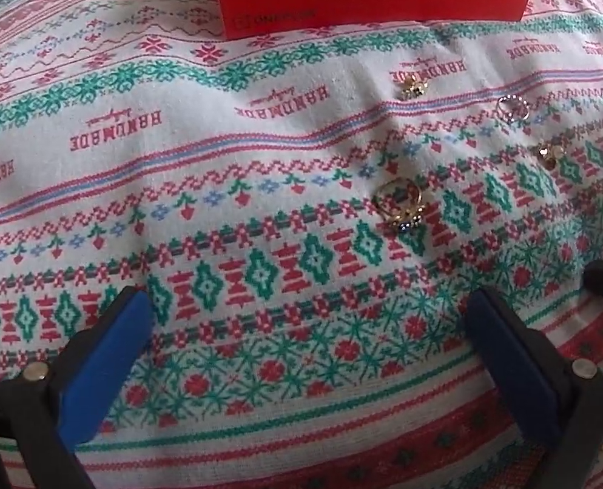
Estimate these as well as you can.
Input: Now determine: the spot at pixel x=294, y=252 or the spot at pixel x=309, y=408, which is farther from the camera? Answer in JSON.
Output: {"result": "spot at pixel x=294, y=252"}
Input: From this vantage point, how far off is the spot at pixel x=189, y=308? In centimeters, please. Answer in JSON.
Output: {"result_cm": 10.8}
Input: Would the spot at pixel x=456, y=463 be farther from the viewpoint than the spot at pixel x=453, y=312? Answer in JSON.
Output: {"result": false}
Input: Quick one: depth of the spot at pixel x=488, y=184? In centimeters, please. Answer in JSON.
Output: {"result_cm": 12.3}
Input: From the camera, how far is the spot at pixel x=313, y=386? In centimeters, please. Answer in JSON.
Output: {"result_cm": 9.5}
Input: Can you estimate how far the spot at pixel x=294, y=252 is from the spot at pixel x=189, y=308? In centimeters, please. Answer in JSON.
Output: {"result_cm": 3.7}
